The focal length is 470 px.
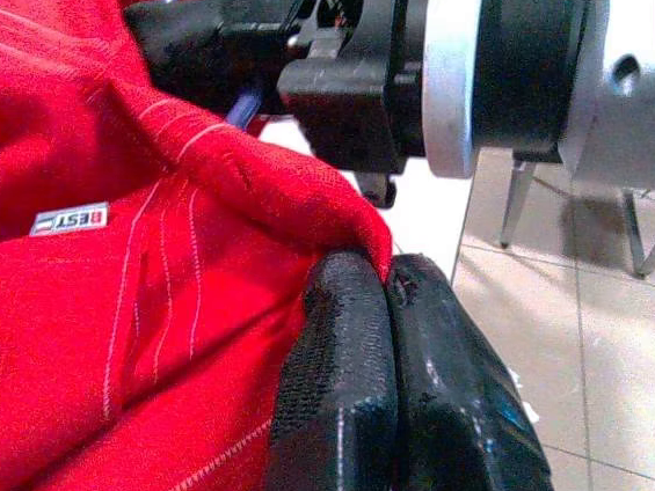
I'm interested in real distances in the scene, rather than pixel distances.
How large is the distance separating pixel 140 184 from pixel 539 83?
0.095 m

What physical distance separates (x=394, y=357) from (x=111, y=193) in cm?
8.7

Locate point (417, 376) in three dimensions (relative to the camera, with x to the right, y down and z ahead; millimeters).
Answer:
(12, 17, 61)

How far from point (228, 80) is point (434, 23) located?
0.235 ft

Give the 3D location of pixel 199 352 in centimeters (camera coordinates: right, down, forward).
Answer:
(-2.8, 2.3, 10.4)

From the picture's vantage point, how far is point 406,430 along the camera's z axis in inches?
2.46

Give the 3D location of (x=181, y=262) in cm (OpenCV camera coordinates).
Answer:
(-3.6, 0.4, 11.6)

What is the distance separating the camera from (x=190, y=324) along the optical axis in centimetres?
10.8

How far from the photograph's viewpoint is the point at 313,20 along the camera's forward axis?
0.122 metres

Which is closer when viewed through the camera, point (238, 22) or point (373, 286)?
point (373, 286)

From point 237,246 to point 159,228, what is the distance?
24 mm

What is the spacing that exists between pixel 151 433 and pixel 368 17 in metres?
0.101

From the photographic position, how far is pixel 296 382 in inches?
2.49

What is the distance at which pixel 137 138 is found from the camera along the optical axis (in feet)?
0.385

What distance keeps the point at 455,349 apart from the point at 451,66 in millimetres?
66

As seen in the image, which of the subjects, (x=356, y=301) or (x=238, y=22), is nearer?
(x=356, y=301)

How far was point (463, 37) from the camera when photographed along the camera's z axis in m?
0.096

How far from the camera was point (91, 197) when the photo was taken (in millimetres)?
117

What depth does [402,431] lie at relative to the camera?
6.3 cm

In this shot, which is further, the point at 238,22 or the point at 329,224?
the point at 238,22

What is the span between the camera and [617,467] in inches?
35.10
